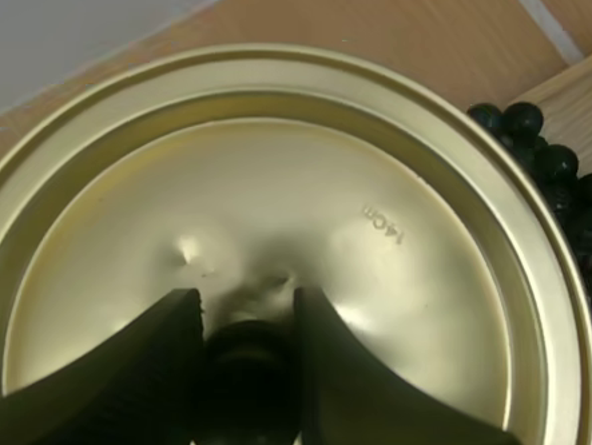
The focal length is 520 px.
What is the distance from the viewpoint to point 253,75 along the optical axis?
0.470ft

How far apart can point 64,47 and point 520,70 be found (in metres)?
0.275

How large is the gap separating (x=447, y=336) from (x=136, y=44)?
254mm

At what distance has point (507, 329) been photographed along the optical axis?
14.5 cm

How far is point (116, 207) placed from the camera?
0.147 metres

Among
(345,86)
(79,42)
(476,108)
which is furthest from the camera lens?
(79,42)

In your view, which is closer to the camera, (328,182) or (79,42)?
(328,182)

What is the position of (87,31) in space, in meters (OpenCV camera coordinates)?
(-0.125, -0.115, 0.307)

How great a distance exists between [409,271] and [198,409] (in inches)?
2.60

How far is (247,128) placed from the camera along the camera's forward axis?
0.148 m

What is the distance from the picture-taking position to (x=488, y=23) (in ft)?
1.023

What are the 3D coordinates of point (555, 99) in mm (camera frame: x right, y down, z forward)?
(151, -72, 295)

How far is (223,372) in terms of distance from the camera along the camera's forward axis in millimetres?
119

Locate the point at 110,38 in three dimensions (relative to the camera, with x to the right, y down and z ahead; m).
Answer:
(-0.112, -0.111, 0.308)

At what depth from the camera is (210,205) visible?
146 mm

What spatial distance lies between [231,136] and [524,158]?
0.166m

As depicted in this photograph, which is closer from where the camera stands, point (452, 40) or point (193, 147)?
point (193, 147)

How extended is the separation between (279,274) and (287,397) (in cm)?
3.8

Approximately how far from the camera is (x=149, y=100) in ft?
0.469

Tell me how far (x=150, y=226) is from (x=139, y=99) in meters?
0.035

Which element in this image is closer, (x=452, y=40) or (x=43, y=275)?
(x=43, y=275)

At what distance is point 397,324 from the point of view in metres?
0.145

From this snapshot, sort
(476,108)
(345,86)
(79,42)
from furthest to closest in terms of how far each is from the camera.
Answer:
(79,42) > (476,108) > (345,86)
